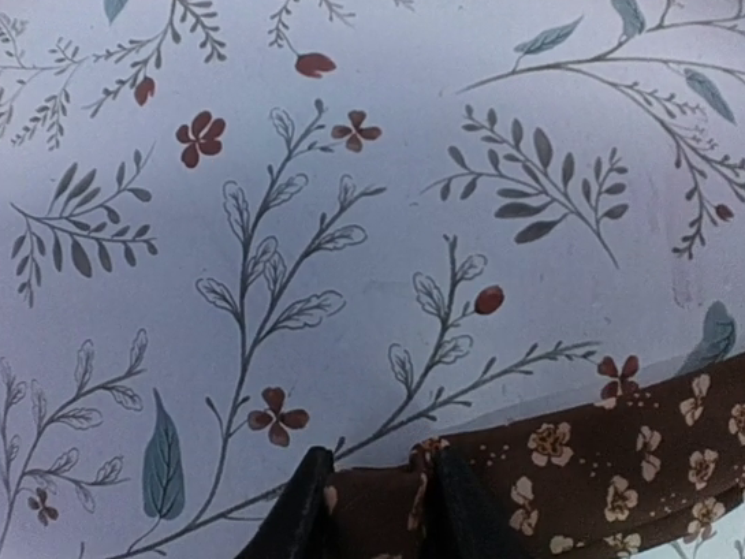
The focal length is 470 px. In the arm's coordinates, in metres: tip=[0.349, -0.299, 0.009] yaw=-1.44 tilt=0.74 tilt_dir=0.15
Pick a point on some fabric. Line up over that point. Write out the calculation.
Fabric: at (652, 462)
Going straight down, the gripper lands at: (384, 465)
Offset right in the picture ≈ 0.062 m
Offset up in the picture ≈ -0.004 m
Picture right, in the arm's axes = (cos(yaw), sin(yaw)) = (cos(-1.44), sin(-1.44)) = (0.130, -0.991)
Picture up, in the arm's axes = (-sin(yaw), cos(yaw)) = (0.991, 0.130)
Move = offset right × picture right + offset up × picture up = 0.062 × (0.130, -0.991) + (-0.004) × (0.991, 0.130) = (0.004, -0.062) m
New position = tip + move = (0.349, -0.299) + (0.004, -0.062) = (0.353, -0.361) m
Length of the move = √(0.004² + (-0.062)²) = 0.062 m
Lined up before moving (within 0.02 m)? 0.062 ≥ 0.02, so no
